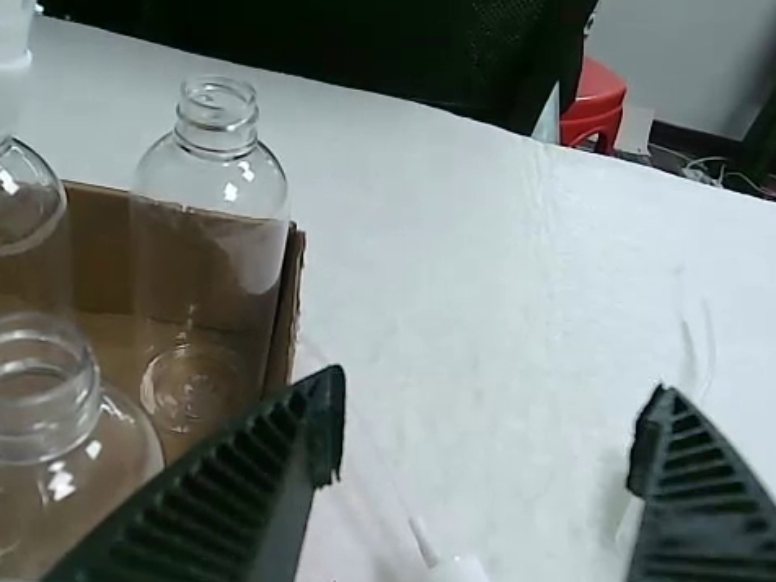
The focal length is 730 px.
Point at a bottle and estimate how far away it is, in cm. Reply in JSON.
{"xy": [209, 186], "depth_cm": 17.5}
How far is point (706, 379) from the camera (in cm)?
30.5
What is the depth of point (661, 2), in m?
1.705
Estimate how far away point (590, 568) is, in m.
0.228
